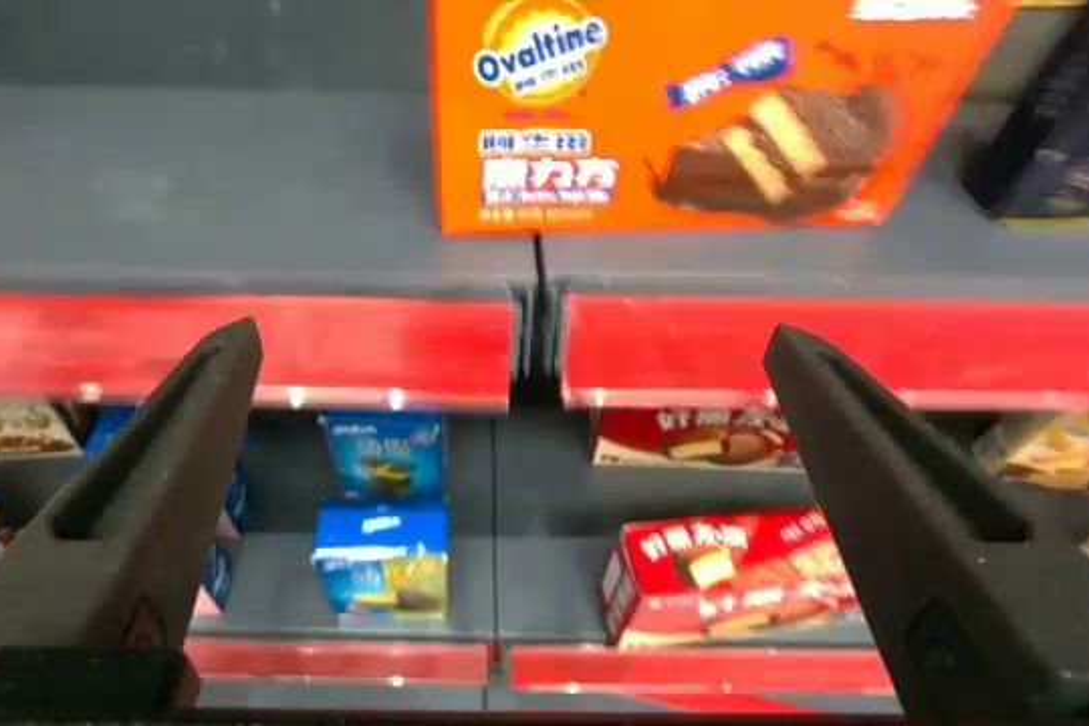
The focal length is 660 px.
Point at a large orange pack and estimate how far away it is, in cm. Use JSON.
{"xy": [656, 113], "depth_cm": 22.0}
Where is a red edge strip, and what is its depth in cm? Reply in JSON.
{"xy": [660, 349], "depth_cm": 24.3}
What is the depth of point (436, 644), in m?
0.554
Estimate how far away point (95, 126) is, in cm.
30.2
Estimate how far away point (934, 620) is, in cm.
7.8
